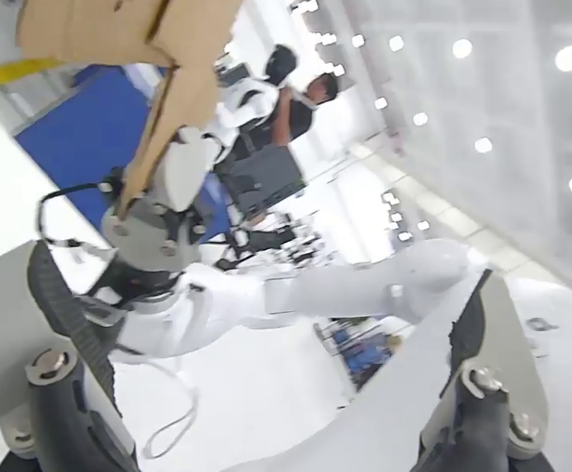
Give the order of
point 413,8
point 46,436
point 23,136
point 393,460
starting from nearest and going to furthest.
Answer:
1. point 46,436
2. point 393,460
3. point 23,136
4. point 413,8

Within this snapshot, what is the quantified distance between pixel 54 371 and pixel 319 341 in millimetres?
6539

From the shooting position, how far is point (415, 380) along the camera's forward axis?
0.426 meters

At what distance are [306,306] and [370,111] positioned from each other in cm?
771.4

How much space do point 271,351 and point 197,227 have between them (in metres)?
4.217

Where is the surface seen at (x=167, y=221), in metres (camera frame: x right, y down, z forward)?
(-0.083, -0.010, 0.276)

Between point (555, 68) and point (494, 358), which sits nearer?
point (494, 358)

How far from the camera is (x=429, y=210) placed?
724.5 cm

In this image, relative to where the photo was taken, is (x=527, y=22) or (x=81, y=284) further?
(x=527, y=22)

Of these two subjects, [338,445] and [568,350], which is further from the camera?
[338,445]

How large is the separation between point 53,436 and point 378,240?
7.202 m

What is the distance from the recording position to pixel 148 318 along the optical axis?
1.184 feet

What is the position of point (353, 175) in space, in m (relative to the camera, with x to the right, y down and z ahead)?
(1.229, -1.094, 7.284)

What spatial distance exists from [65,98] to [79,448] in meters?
1.294

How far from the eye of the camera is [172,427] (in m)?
0.629

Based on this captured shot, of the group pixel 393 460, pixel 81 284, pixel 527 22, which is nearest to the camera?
pixel 393 460

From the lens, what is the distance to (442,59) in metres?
6.209

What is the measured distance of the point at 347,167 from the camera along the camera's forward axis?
7.315 m

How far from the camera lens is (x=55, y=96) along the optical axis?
8.635 feet

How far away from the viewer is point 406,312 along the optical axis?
1.881ft

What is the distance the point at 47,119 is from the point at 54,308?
1.239 metres

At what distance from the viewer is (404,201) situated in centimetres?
735.5

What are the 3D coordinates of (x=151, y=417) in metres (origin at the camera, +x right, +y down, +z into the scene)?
(-0.208, 0.282, 0.587)
